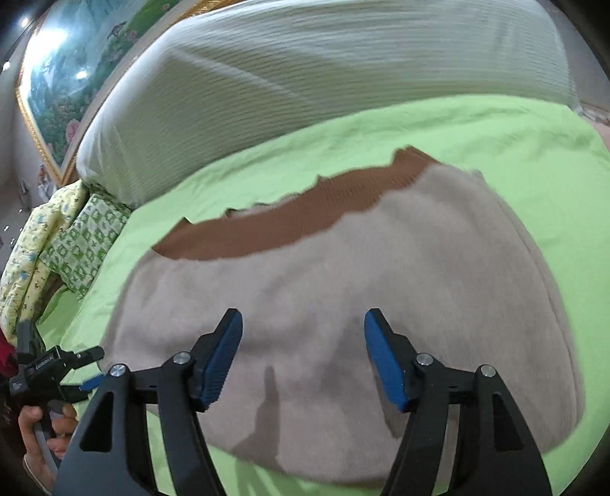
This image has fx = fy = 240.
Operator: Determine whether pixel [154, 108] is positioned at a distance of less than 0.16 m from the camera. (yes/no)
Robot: No.
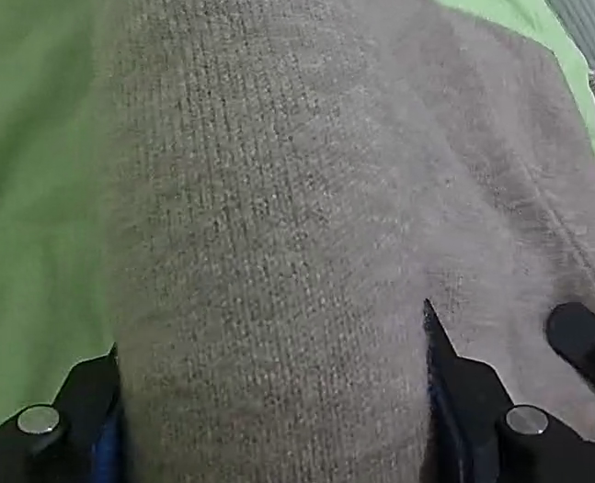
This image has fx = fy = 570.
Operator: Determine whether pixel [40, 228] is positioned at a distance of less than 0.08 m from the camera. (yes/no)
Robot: No.
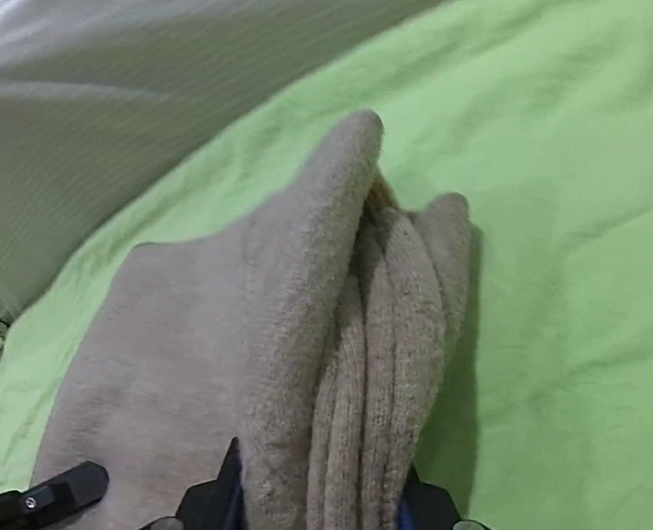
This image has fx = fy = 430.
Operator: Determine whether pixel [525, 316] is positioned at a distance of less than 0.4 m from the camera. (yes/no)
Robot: Yes.
